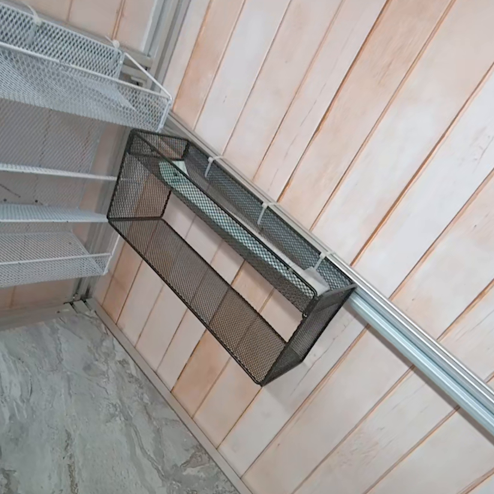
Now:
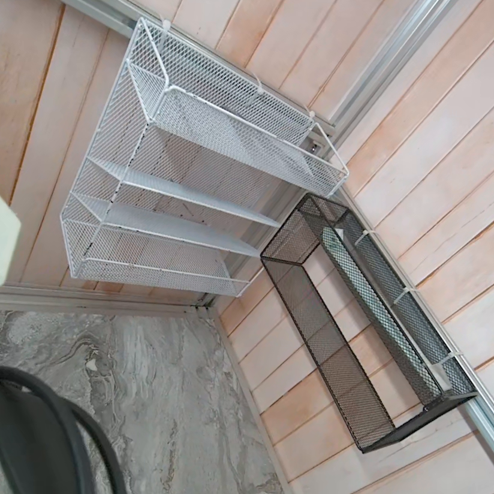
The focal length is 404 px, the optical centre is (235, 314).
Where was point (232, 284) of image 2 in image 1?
[93, 261]
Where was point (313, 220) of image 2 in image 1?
[148, 160]
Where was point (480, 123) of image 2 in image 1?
[289, 9]
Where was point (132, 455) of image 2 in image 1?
[19, 488]
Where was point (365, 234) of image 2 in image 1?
[211, 161]
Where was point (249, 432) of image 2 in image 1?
[160, 413]
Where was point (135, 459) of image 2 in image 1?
[23, 491]
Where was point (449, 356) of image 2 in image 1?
[321, 258]
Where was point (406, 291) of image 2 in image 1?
[265, 207]
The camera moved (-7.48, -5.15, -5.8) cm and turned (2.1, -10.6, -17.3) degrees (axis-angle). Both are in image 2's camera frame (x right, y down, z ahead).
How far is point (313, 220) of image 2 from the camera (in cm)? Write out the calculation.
In image 1: (148, 160)
Lens distortion: small, but non-square pixels can throw off triangulation
Estimated depth ≈ 59.5 cm
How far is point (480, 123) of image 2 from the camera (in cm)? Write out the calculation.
In image 1: (289, 9)
Lens distortion: small, but non-square pixels can throw off triangulation
Estimated depth ≈ 56.6 cm
